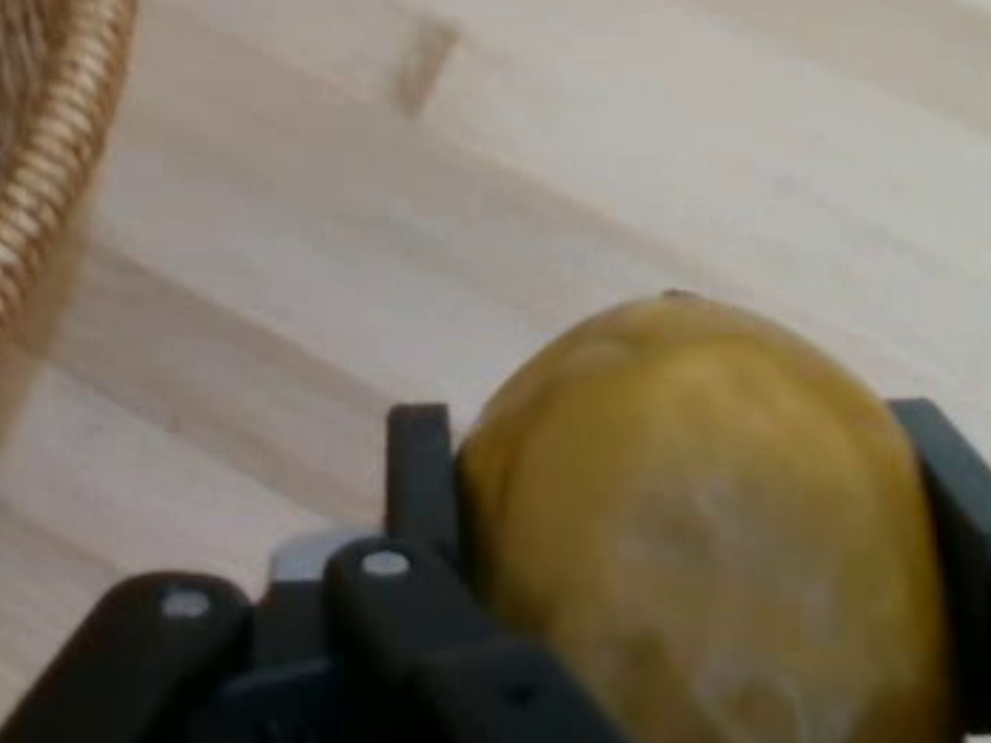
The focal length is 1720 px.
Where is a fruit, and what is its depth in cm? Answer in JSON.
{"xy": [696, 502], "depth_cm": 14.9}
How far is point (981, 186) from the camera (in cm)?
30.9
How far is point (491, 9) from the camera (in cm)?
32.5
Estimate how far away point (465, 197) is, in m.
0.31
